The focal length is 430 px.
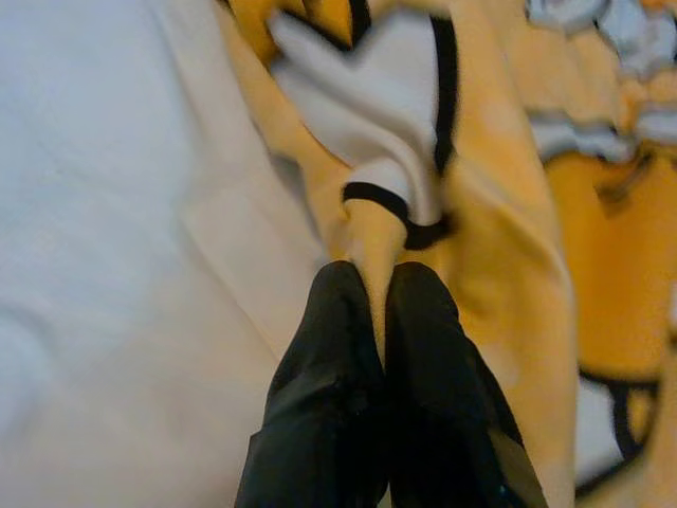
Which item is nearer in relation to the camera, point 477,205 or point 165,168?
point 477,205

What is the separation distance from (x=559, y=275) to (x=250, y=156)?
109 mm

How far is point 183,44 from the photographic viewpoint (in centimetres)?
17.5

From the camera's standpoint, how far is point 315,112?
5.34 inches

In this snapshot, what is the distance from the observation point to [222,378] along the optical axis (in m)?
0.124

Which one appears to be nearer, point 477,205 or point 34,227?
point 477,205

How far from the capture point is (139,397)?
115 millimetres

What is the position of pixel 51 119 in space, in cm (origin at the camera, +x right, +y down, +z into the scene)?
(-9.9, -4.6, 14.7)

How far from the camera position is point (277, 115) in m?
0.153

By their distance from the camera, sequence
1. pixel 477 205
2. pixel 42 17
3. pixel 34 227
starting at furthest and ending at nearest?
pixel 42 17
pixel 34 227
pixel 477 205

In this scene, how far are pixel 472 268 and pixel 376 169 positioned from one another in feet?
0.113

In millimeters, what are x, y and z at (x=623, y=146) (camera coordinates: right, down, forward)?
(111, -41, 165)

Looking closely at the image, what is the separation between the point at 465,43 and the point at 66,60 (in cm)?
14.4

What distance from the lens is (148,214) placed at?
0.460 feet

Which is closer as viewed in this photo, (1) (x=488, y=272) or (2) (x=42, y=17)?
(1) (x=488, y=272)

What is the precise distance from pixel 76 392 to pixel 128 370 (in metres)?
0.013

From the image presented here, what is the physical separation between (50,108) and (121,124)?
2.3 centimetres

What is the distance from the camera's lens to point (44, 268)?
0.124 metres

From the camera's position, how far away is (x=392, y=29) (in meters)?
0.118

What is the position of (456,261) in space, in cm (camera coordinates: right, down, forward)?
(3.0, 0.3, 10.8)

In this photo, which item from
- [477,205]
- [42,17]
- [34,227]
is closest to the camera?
[477,205]

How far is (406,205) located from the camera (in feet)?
0.344
